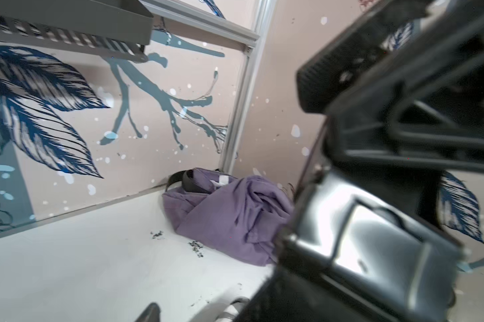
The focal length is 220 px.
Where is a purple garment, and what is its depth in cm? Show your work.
Pixel: (225, 214)
Edge pixels: (211, 248), (236, 178)
Apparent size = sqrt((236 - 211)**2 + (248 - 178)**2) = 74 px
True size ~ 18.2 cm
Depth = focal length * true size / apparent size = 220 * 18.2 / 74 = 54.1 cm
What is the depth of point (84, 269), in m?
0.401
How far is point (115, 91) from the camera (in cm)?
49.1
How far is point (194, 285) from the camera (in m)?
0.431
